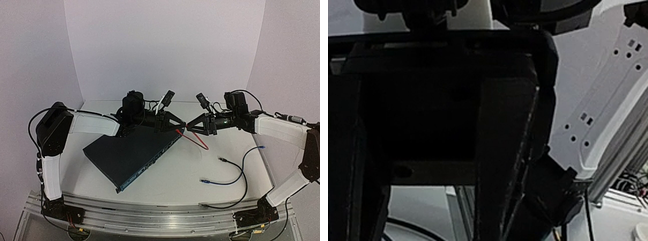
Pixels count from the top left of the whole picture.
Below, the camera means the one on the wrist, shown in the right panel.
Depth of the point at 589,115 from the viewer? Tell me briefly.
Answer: Approximately 18.4 inches.
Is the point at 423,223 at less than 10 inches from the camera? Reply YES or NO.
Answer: NO
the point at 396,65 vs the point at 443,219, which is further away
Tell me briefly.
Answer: I think the point at 443,219.
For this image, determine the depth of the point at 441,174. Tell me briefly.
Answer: Approximately 6.8 inches.
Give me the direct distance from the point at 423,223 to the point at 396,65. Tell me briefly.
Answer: 16.0 inches or so.
